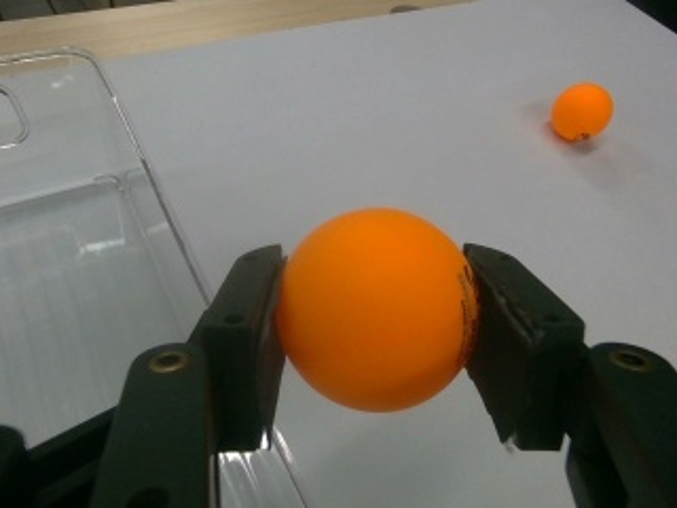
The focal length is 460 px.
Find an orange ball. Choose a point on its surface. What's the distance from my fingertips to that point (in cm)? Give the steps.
Where the fingertips would meet: pixel (367, 284), depth ~ 11.4 cm
Orange ball: pixel (584, 104), depth ~ 31.9 cm
Ahead = object depth - fingertip depth = 31.9 - 11.4 = 20.5 cm
Right of the fingertips ~ 17.0 cm
Down from the fingertips ~ -11.2 cm
Distance = sqrt(ahead**2 + right**2 + down**2) = sqrt(20.5**2 + 17.0**2 + (-11.2)**2) = 28.9 cm
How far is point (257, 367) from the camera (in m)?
0.07
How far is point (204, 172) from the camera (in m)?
0.27
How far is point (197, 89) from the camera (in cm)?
31.1
